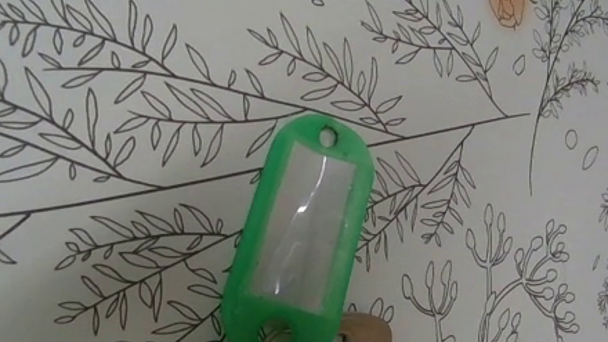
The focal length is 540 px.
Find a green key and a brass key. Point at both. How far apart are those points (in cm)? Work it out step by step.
Green key: pixel (301, 247), depth ≈ 10.1 cm
Brass key: pixel (366, 339), depth ≈ 10.8 cm
Offset in the image plane ≈ 2.3 cm
Depth offset = 10.8 - 10.1 = 0.7 cm
Straight-line distance = √(offset in the image plane² + depth offset²) = √(2.3² + 0.7²) = 2.4 cm
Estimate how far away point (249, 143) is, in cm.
9.9
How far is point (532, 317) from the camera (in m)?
0.143
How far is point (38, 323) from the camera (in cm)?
7.8
